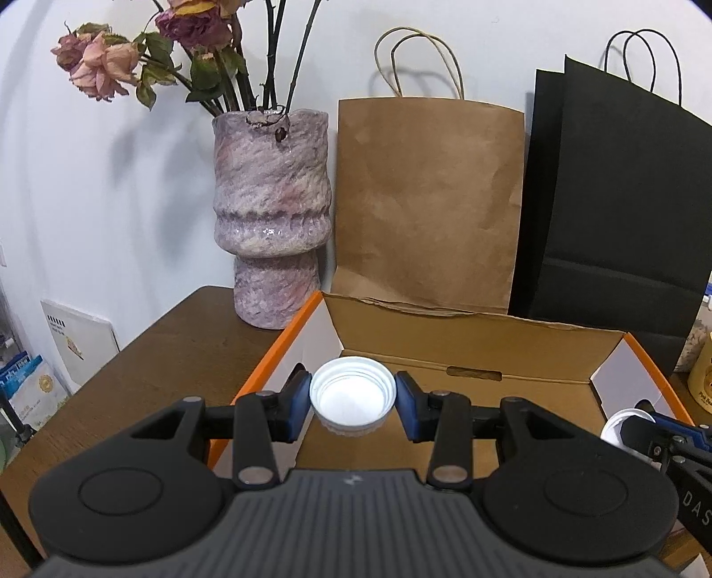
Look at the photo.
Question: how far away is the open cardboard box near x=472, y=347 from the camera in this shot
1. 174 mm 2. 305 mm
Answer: 2

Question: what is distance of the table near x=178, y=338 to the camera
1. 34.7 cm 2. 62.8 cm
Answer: 1

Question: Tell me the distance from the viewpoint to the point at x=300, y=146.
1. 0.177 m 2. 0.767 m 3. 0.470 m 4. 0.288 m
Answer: 4

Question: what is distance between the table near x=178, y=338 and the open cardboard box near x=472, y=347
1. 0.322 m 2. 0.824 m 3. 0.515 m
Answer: 1

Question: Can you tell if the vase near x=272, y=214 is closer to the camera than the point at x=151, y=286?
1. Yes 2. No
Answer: 1

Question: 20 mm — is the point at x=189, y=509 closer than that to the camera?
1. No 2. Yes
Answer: 1

